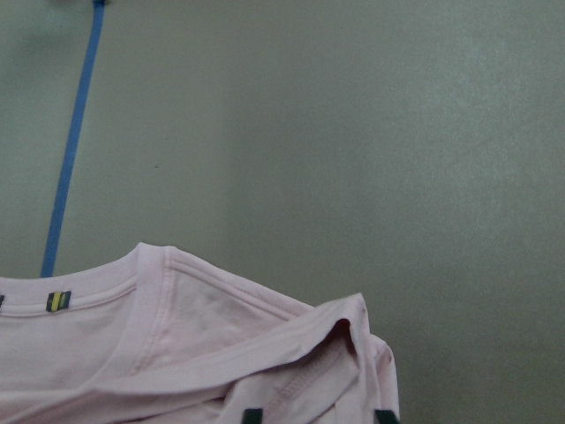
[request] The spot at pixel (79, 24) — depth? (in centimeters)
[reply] About 34.4 centimeters
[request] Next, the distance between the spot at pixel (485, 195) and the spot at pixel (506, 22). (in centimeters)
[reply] About 10.9 centimeters
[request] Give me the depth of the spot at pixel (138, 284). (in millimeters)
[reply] About 245 millimeters
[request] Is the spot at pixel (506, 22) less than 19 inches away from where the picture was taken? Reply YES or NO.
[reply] YES
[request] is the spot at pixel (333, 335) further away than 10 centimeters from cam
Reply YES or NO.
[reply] YES
